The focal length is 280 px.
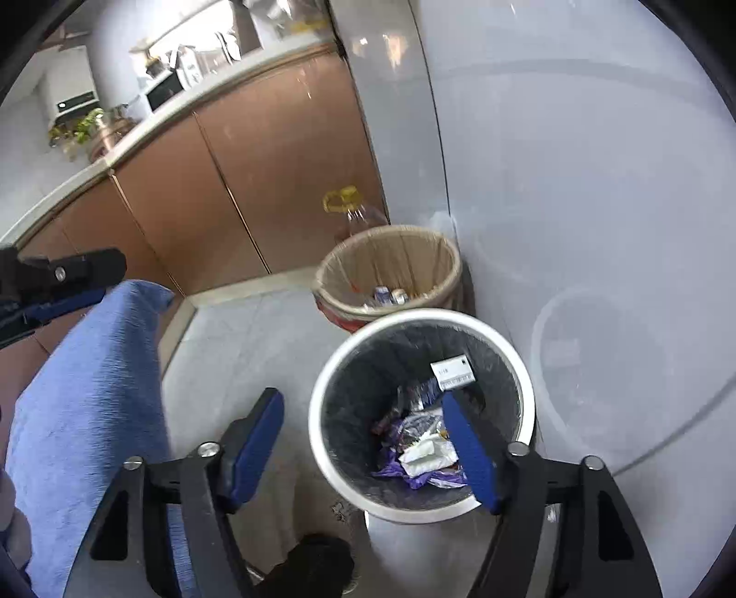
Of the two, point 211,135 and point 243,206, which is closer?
point 211,135

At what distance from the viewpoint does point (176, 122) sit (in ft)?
1.776

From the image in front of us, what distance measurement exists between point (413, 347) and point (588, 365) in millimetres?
248

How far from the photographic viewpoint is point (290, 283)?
1010 millimetres

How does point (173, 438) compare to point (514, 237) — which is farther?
point (173, 438)

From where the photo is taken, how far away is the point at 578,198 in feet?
0.423

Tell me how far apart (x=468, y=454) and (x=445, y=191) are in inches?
24.05

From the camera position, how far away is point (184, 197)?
73.3 centimetres

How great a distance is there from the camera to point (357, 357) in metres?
0.361

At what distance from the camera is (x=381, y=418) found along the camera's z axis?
0.435m

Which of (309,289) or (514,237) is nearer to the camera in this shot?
(514,237)

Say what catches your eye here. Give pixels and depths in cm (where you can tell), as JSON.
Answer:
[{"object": "crumpled white tissue", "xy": [426, 453], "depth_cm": 33.3}, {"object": "white card", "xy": [453, 368], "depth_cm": 35.3}, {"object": "tan liner", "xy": [391, 267], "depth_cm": 68.1}, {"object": "dark shoe", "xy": [318, 566]}]

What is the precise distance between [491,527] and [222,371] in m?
0.851

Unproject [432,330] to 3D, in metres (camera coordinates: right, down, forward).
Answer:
(0.091, 0.014, 0.365)

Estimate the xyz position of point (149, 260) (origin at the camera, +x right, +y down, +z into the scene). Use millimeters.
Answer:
(-832, -233, 850)

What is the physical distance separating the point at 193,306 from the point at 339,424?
42.24 inches

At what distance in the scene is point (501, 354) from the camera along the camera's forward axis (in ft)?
0.990

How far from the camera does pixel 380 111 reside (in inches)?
17.58
